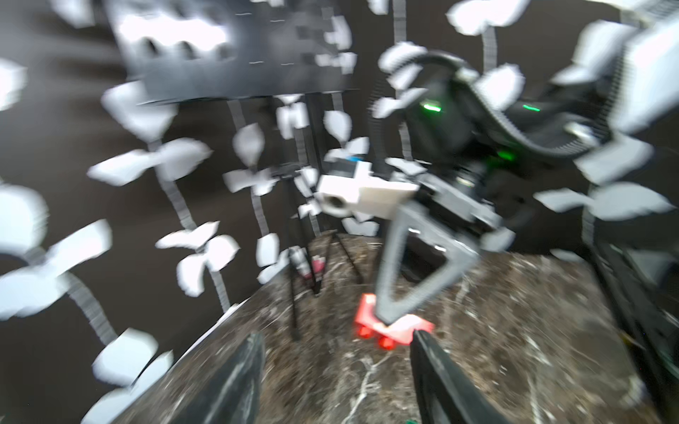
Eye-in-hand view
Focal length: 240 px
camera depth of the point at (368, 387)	38 centimeters
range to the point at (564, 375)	34 centimeters
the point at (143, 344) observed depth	47 centimeters
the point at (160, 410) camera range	41 centimeters
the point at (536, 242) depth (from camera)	62 centimeters
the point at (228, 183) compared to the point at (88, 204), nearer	the point at (88, 204)
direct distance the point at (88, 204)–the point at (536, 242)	97 centimeters
